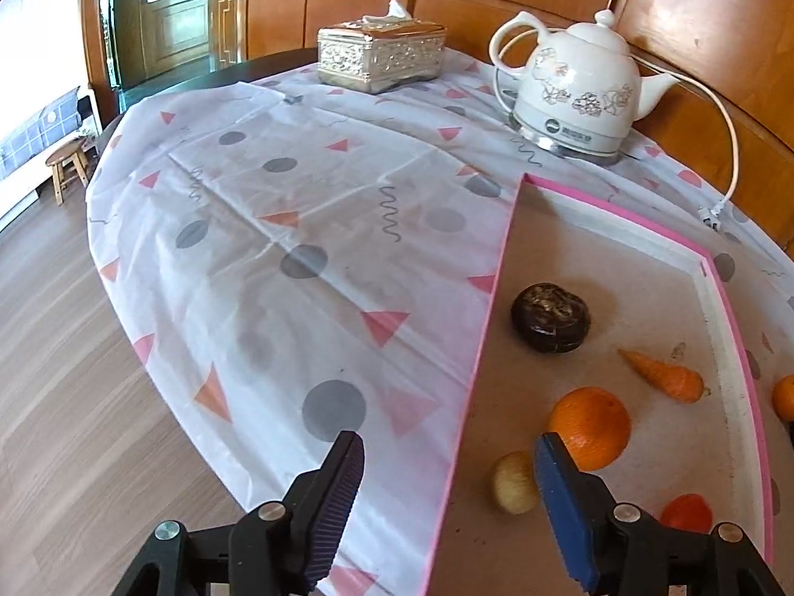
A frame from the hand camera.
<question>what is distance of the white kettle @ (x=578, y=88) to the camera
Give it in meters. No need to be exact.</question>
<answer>Approx. 0.32 meters</answer>
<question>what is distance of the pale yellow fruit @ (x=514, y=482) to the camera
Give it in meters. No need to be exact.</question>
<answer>Approx. 0.14 meters</answer>
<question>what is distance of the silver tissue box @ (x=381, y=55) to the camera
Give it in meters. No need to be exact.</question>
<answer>Approx. 0.38 meters</answer>
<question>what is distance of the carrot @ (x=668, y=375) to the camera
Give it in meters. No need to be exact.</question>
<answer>Approx. 0.20 meters</answer>
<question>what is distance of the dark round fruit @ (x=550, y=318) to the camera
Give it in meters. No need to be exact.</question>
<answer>Approx. 0.19 meters</answer>
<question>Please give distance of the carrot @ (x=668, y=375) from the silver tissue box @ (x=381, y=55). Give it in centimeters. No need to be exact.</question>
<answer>Approx. 50 centimeters</answer>
